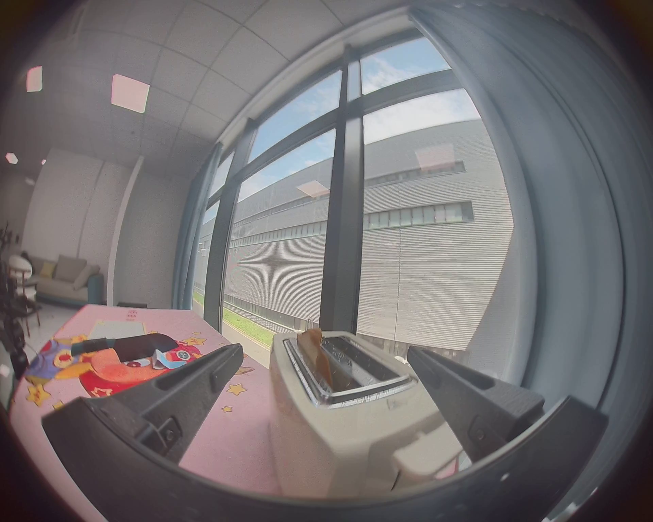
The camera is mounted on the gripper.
### Which of the spot at 307,117 and the spot at 193,265 is at the greater distance from the camera? Return JSON.
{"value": "spot at 193,265"}

### how far is it the spot at 217,192 to the spot at 254,126
(in feet) Return JSON.
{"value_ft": 3.1}

### Work out how far the spot at 254,126 is from the camera's viewpoint. (in feet) Return JSON.
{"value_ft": 5.6}

### Could you estimate how far the spot at 222,162 is from the camera in feet? Return JSON.
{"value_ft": 6.9}

### how far the spot at 222,162 from the spot at 193,265
(in feet) Return JSON.
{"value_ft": 4.9}

### Of the spot at 217,192 and the spot at 244,132, which sits deeper in the scene? Return JSON.
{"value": "spot at 217,192"}

### Tell me how far into the scene the spot at 197,137 sits, measured from the camera. (in feet) Return JSON.
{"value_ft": 6.1}

